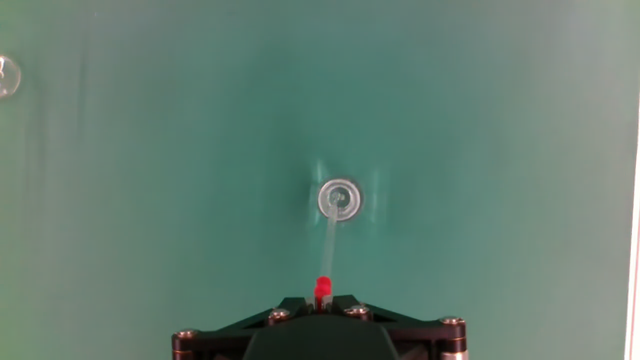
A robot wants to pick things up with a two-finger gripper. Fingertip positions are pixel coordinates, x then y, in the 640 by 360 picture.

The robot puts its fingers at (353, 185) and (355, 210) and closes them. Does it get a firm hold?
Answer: No

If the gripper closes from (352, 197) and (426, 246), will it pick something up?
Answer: No

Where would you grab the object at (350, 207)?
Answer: [[311, 184], [368, 212]]

